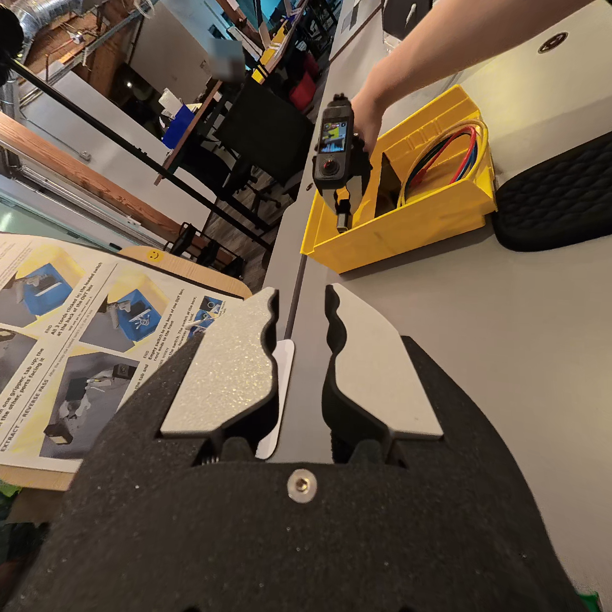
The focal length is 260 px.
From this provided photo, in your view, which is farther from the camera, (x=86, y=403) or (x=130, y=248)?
(x=130, y=248)

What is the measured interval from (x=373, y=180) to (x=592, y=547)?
0.570m

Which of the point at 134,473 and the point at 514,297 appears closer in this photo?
the point at 134,473

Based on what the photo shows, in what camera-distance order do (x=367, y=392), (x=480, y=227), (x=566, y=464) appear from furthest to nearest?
(x=480, y=227) > (x=566, y=464) > (x=367, y=392)

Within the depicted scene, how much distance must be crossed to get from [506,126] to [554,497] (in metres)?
0.506

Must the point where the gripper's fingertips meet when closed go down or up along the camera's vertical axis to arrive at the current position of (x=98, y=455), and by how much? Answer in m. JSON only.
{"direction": "down", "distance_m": 0.042}

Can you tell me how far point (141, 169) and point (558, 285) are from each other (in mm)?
6057

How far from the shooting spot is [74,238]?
11.115ft

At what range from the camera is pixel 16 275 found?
361 mm

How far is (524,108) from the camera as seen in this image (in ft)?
1.326

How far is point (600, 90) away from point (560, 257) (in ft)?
0.834

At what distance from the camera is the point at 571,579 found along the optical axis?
0.626ft

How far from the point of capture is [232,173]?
9.353ft

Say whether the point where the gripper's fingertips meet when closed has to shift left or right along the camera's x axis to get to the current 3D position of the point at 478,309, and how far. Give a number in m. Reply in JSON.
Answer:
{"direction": "right", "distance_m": 0.217}

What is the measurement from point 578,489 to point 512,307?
172 mm

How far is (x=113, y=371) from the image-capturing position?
35.2cm

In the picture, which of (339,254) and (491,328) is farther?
(339,254)

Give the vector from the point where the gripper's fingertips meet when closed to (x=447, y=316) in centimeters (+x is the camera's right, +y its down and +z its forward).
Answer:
(19.0, 2.3, 19.9)

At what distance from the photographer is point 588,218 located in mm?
268

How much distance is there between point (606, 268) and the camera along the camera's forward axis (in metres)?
0.255

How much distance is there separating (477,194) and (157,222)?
309.6cm

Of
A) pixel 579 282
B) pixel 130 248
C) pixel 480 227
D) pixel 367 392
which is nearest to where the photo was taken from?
pixel 367 392

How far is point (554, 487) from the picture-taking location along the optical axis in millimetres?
216

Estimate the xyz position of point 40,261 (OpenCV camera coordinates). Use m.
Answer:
(-0.386, -0.064, 0.374)

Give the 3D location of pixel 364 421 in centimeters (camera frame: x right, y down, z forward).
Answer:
(1.5, 3.0, 6.6)

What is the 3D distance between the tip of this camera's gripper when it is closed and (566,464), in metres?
0.273

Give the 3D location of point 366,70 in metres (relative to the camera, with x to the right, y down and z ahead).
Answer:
(0.248, -0.966, 1.054)
